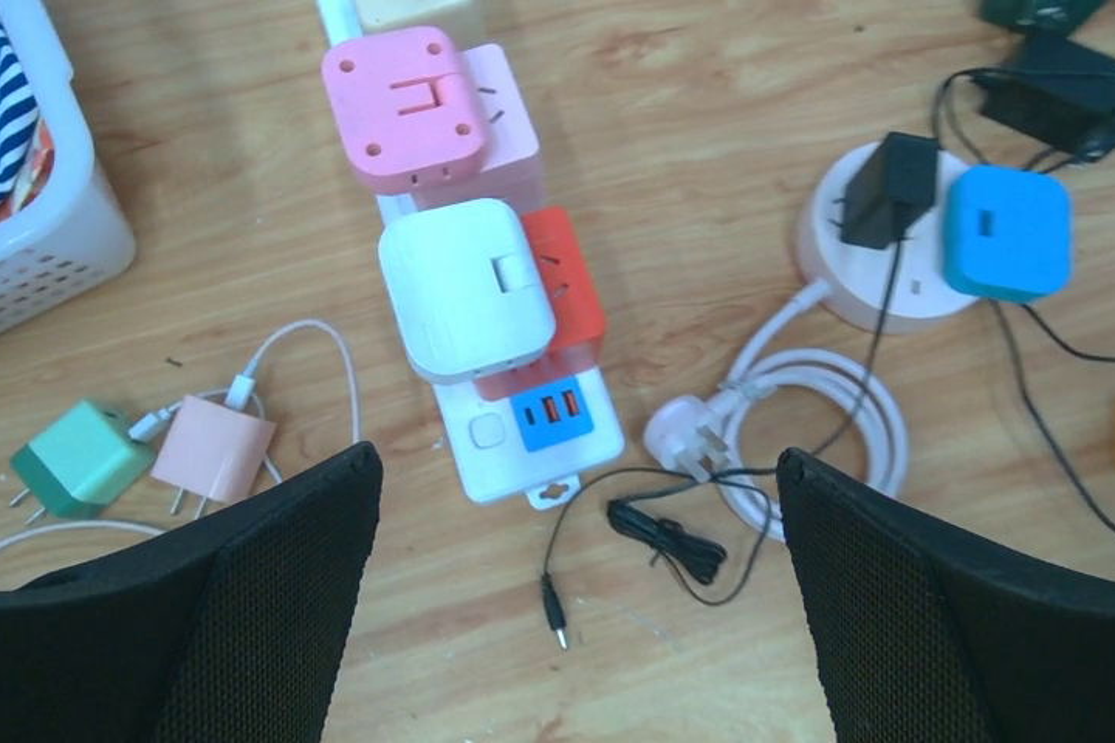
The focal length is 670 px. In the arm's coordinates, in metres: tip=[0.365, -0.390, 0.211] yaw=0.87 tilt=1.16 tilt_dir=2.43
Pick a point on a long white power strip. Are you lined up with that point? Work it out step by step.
Long white power strip: at (505, 471)
Spot straight below the gripper: (568, 524)
Offset right in the picture ≈ -0.030 m
Offset up in the picture ≈ 0.022 m
Picture right, in the arm's axes = (cos(yaw), sin(yaw)) = (cos(0.87), sin(0.87)) = (0.645, 0.764)
Picture up, in the arm's axes = (-sin(yaw), cos(yaw)) = (-0.764, 0.645)
Move = offset right × picture right + offset up × picture up = -0.030 × (0.645, 0.764) + 0.022 × (-0.764, 0.645) = (-0.036, -0.009) m
New position = tip + move = (0.365, -0.390) + (-0.036, -0.009) = (0.329, -0.399) m
Length of the move = √((-0.036)² + (-0.009)²) = 0.037 m
Lined up (within 0.02 m)? 0.037 ≥ 0.02, so no
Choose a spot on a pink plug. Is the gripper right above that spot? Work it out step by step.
Pink plug: at (409, 116)
Spot straight below the gripper: (568, 524)
Offset right in the picture ≈ -0.069 m
Offset up in the picture ≈ 0.148 m
Picture right, in the arm's axes = (cos(yaw), sin(yaw)) = (cos(0.87), sin(0.87)) = (0.645, 0.764)
Picture up, in the arm's axes = (-sin(yaw), cos(yaw)) = (-0.764, 0.645)
Move = offset right × picture right + offset up × picture up = -0.069 × (0.645, 0.764) + 0.148 × (-0.764, 0.645) = (-0.158, 0.043) m
New position = tip + move = (0.365, -0.390) + (-0.158, 0.043) = (0.207, -0.347) m
Length of the move = √((-0.158)² + 0.043²) = 0.164 m
Lined up (within 0.02 m)? 0.164 ≥ 0.02, so no
